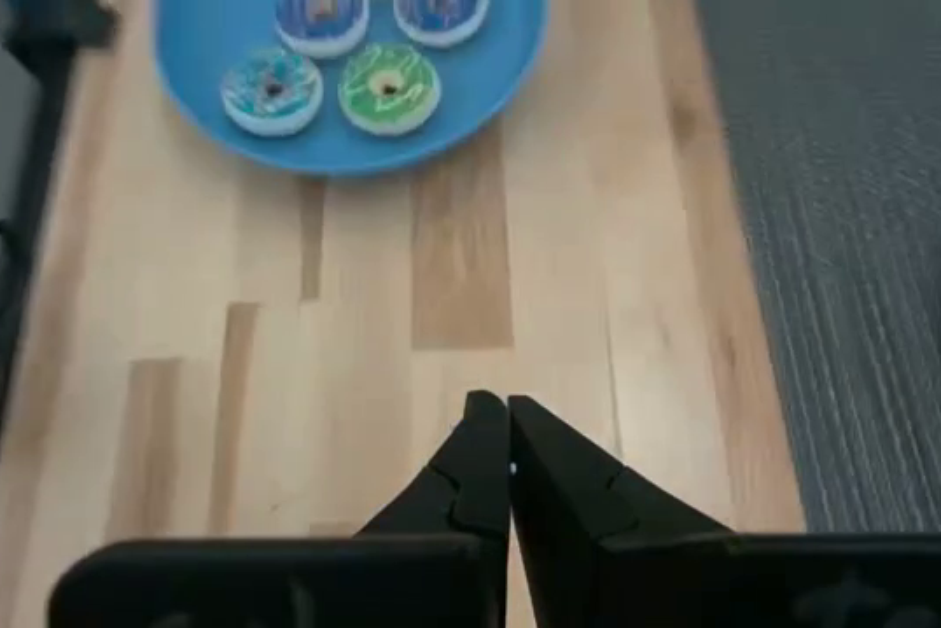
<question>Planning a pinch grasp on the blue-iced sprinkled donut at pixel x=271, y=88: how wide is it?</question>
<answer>~1.9 inches</answer>
